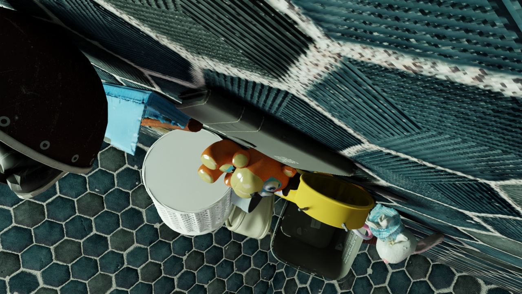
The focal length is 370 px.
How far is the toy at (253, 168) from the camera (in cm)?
63.9
